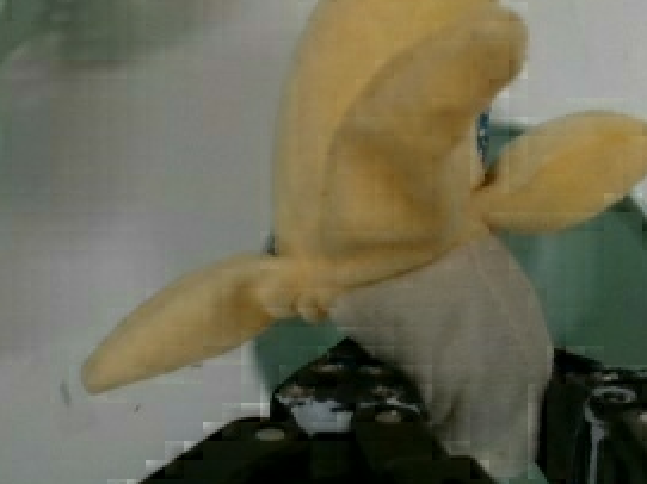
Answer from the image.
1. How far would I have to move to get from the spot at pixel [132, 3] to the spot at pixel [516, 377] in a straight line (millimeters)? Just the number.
220
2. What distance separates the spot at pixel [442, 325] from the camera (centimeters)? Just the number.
16.3
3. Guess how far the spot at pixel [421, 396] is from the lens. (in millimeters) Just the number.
128
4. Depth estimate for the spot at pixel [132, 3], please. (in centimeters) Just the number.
29.6
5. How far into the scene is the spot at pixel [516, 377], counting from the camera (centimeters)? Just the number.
16.3
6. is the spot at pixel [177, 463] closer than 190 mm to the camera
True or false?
true
